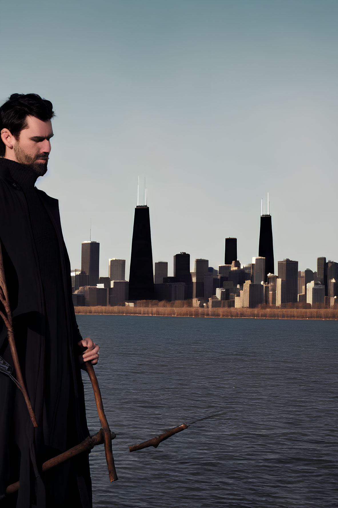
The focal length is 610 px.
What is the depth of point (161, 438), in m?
3.03
